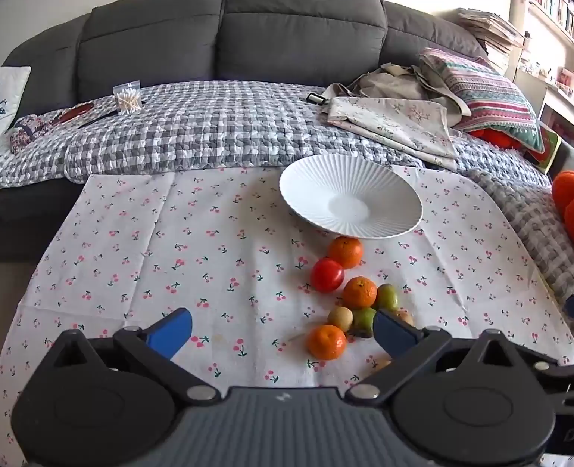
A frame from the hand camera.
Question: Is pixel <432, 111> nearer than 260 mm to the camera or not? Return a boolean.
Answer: false

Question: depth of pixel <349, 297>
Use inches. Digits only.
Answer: 11.3

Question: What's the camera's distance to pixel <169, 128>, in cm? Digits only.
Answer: 47.8

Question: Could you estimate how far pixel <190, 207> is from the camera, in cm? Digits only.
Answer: 40.6

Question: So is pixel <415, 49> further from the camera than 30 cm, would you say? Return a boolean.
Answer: true

